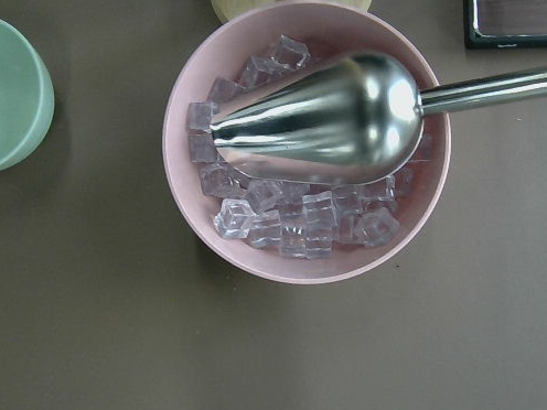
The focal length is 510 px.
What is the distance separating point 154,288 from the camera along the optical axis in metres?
0.454

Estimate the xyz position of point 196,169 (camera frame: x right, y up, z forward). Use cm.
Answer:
(-5.9, 2.8, 39.8)

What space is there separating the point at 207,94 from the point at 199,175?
6.3cm

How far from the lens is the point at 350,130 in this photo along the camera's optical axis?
338 mm

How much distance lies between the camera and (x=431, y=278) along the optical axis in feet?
1.405

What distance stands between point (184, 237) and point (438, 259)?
22.1cm

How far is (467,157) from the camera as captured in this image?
0.433 m

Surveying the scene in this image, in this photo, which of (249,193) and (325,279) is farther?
(249,193)

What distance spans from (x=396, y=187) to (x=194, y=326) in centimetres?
21.1

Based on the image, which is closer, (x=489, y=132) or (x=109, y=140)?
(x=489, y=132)

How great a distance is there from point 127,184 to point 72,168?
53 millimetres

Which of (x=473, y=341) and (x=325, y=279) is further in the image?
(x=473, y=341)

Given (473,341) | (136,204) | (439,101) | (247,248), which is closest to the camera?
(439,101)

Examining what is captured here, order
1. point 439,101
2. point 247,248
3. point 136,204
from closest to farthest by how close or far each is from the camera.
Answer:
1. point 439,101
2. point 247,248
3. point 136,204

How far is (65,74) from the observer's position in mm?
479

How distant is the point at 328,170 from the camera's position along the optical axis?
35.9 cm

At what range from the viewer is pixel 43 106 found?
42.5 cm

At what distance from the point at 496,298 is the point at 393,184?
14.3 cm

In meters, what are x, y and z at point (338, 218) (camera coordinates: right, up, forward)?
(0.049, -0.010, 0.383)

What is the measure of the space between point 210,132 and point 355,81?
0.381 ft

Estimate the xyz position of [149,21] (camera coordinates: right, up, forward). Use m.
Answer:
(-0.113, 0.167, 0.474)

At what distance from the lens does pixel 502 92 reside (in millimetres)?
316

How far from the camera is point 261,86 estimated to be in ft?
1.223
